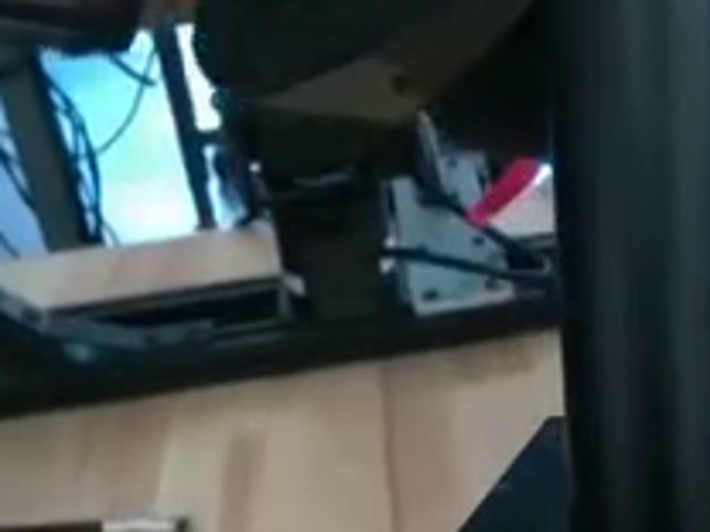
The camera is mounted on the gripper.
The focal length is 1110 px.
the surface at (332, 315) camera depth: 54.9 centimetres.
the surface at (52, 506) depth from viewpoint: 49.4 centimetres.
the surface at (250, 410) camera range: 53.2 centimetres.
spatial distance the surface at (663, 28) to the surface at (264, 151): 42.7 centimetres.
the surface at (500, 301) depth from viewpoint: 54.5 centimetres.
